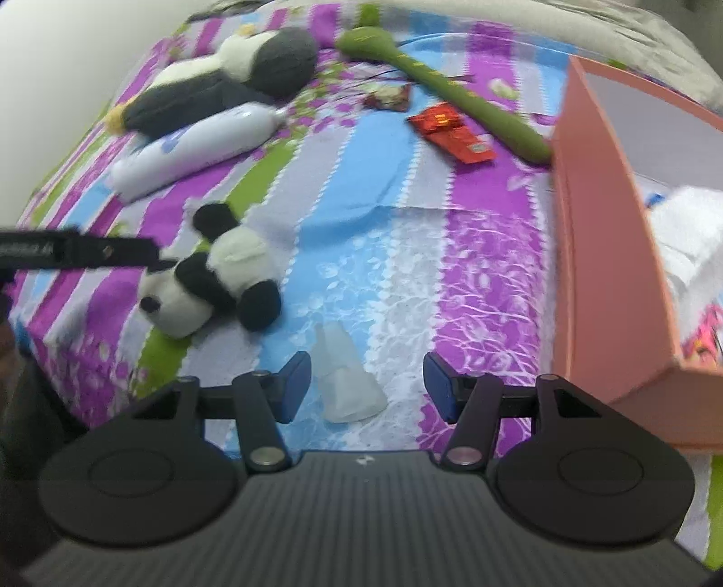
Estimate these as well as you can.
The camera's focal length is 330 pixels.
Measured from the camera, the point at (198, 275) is 198 millimeters away.
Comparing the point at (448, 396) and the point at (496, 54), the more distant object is the point at (496, 54).
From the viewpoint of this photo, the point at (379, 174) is 305 millimeters away.
